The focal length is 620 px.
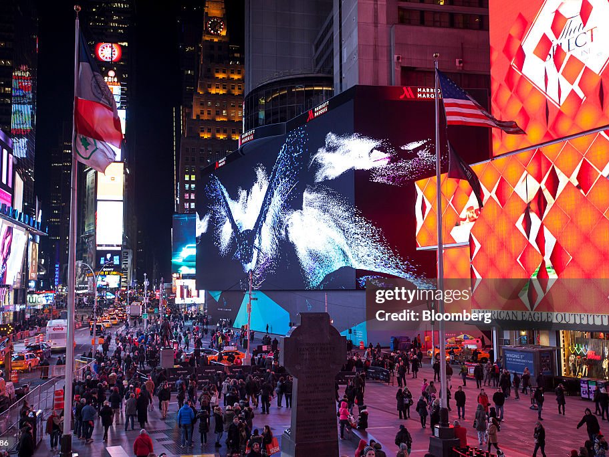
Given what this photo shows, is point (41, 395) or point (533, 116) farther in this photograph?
point (533, 116)

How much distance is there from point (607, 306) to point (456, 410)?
1041 centimetres

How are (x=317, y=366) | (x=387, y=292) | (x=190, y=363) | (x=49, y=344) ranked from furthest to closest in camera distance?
(x=387, y=292) → (x=49, y=344) → (x=190, y=363) → (x=317, y=366)

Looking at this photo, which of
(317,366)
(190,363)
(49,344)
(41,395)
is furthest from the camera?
(49,344)

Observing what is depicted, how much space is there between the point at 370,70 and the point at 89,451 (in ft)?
170

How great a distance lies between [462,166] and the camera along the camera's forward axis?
63.6 ft

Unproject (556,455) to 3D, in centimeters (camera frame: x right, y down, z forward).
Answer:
(725, 654, 1782)

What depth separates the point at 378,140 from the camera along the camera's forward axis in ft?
190

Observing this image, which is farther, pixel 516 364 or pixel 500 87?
pixel 500 87

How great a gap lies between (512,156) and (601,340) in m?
11.8

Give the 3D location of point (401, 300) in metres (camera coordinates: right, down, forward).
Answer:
(9.10, 6.71, 57.96)

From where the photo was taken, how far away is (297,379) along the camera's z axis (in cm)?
1446

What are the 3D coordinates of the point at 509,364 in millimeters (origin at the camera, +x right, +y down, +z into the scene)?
(10646, 7098, 32193)

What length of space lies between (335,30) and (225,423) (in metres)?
61.9

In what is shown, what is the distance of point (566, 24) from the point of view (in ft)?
113

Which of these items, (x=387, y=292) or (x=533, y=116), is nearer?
(x=533, y=116)

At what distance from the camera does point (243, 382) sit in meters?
27.1

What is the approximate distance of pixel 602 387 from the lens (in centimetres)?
2616

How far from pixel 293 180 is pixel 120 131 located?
54669mm

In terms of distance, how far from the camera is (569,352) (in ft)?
110

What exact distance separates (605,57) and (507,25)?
9.09 m

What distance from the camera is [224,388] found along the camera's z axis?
26.5m

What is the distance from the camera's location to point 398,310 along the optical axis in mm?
57238
